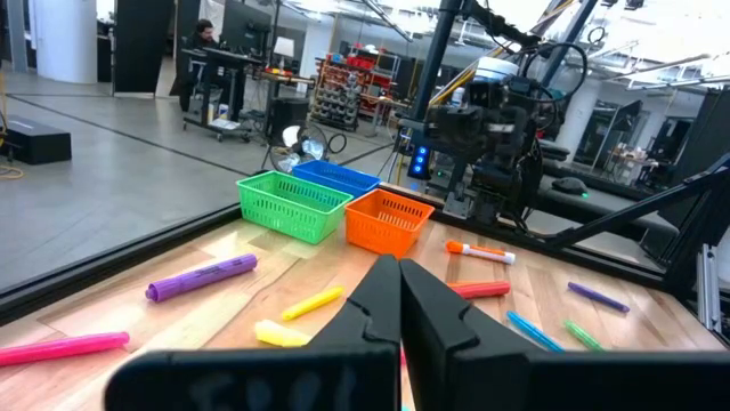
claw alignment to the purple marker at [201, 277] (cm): 14.9 to the left, 10.3 down
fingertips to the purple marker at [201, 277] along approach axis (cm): 17.0
